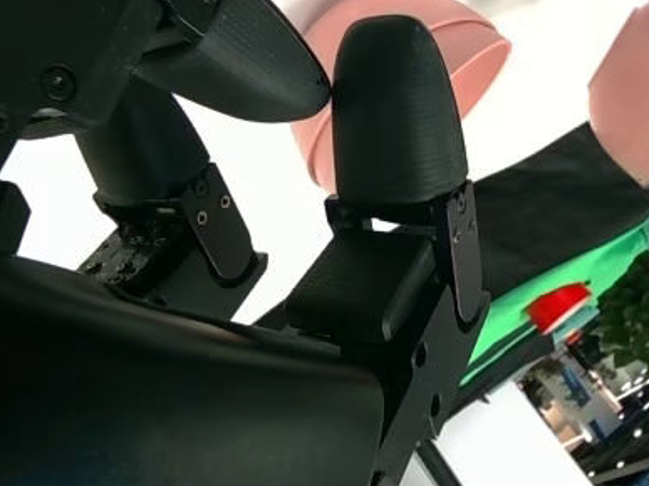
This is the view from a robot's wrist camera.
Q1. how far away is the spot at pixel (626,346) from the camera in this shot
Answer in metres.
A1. 3.425 metres

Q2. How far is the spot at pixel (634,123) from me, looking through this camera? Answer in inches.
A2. 14.1 inches

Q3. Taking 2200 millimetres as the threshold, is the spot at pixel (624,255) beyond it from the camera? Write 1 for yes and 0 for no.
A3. 0

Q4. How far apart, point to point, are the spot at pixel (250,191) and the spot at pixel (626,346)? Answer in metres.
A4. 3.486 metres

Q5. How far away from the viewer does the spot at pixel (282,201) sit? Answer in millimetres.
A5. 459 millimetres

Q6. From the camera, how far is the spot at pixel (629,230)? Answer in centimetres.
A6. 92.8 centimetres

